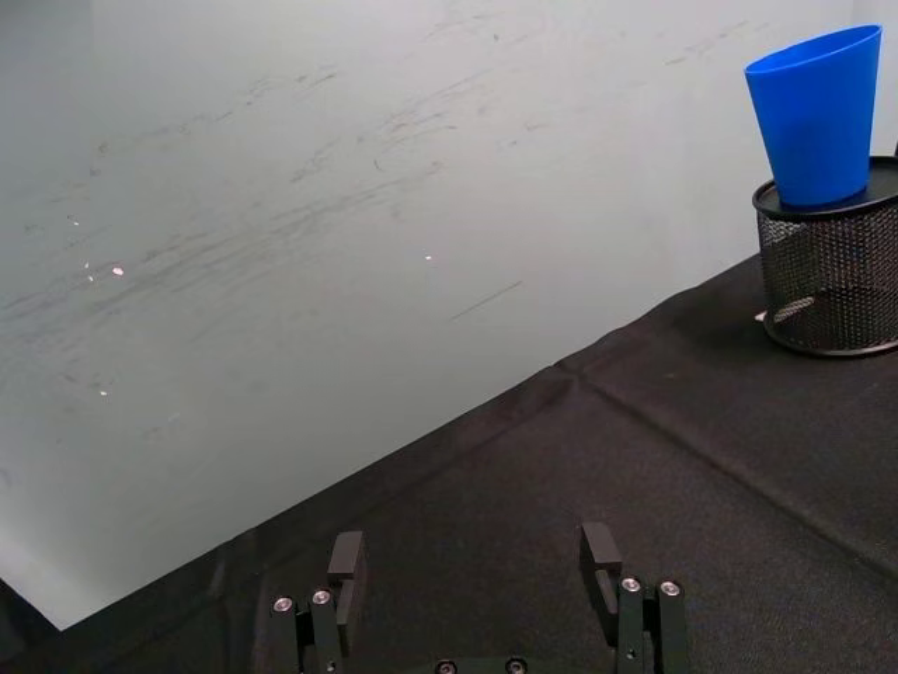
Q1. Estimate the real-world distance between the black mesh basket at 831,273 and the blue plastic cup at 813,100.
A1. Roughly 0.10m in a straight line.

